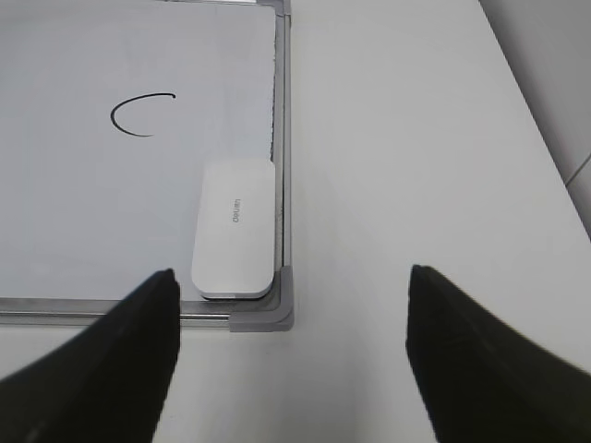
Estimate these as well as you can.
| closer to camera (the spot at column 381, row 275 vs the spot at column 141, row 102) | spot at column 381, row 275 |
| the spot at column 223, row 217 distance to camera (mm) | 363 |
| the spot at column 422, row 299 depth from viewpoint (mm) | 110 |
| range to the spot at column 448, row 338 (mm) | 97 |
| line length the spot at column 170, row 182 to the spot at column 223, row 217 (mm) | 75 |
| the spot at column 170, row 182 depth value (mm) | 406 |
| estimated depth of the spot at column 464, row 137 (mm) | 467 |
